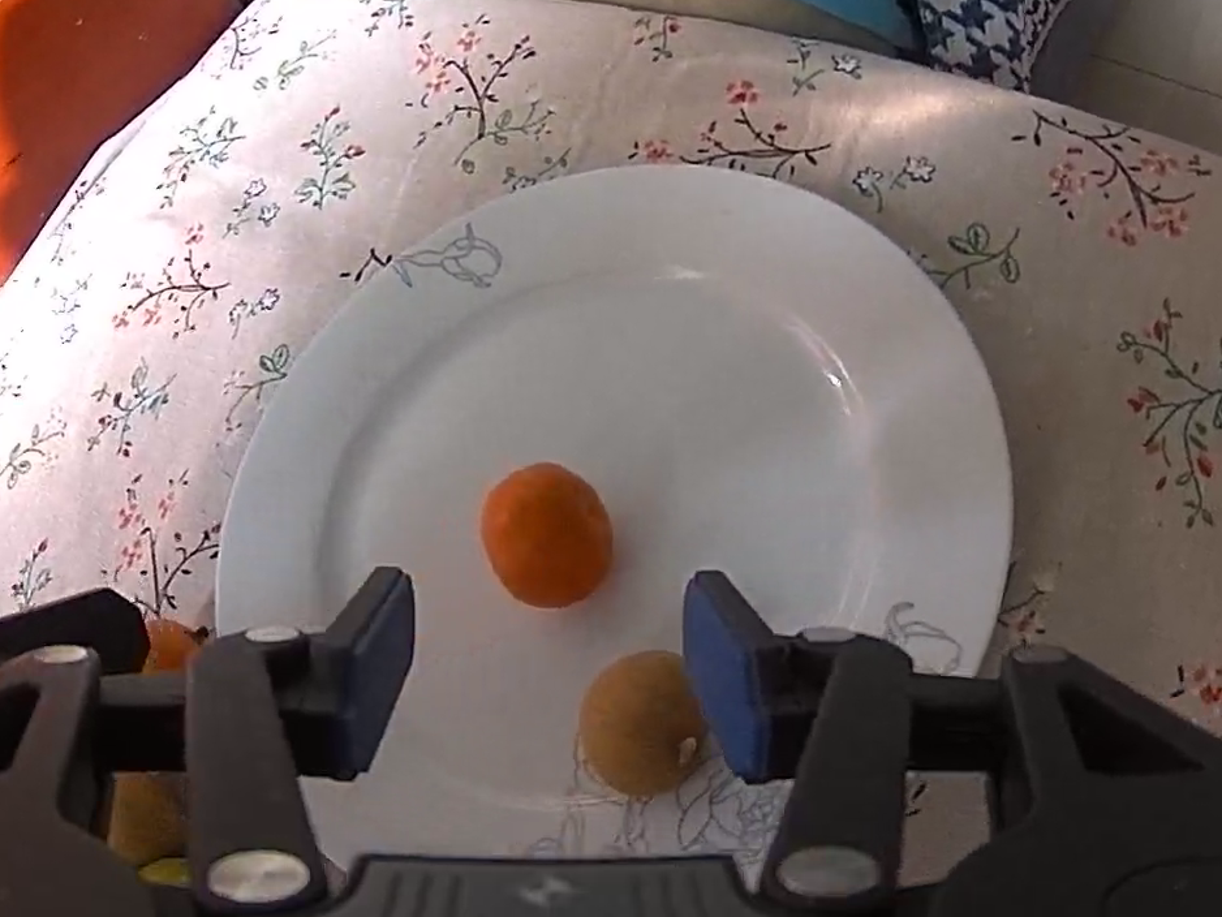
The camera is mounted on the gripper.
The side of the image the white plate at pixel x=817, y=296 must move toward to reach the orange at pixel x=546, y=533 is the left.
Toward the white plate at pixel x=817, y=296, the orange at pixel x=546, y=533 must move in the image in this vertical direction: up.
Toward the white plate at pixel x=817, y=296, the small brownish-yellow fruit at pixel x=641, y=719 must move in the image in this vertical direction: up.
